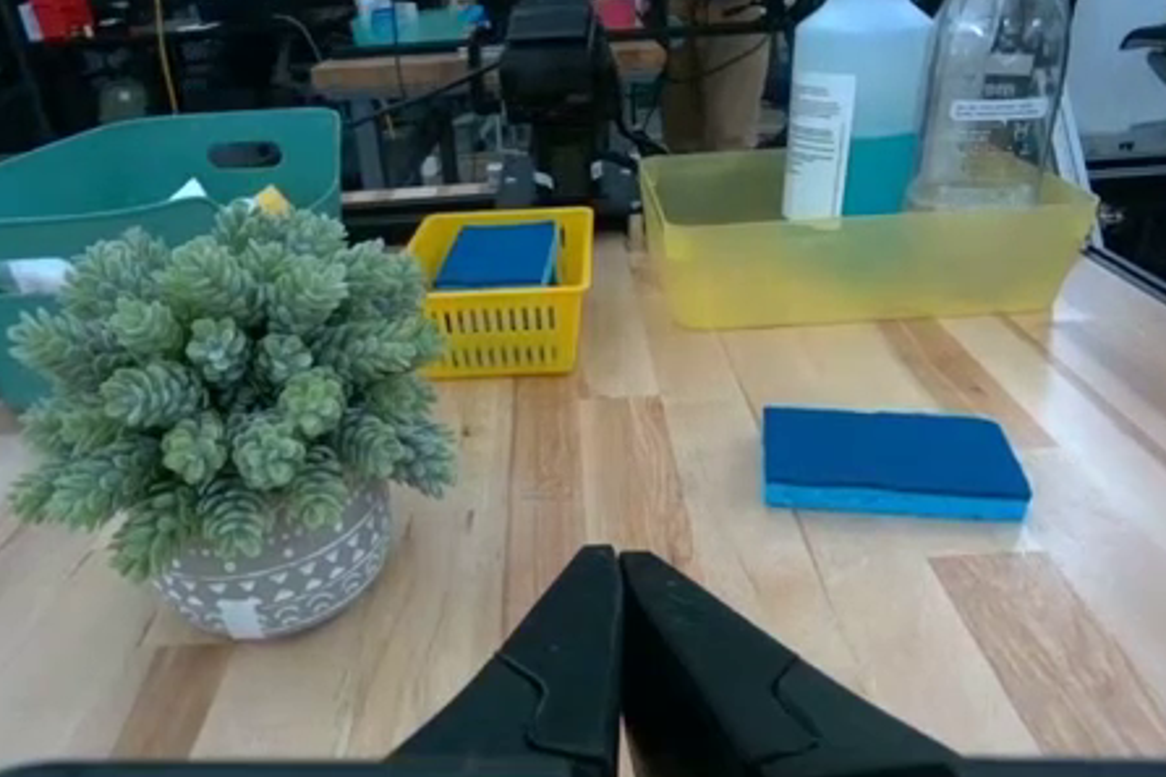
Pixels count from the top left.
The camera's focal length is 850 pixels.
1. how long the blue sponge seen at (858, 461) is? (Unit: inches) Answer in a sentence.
Measured along its longest side, the blue sponge seen at (858, 461) is about 4.1 in.
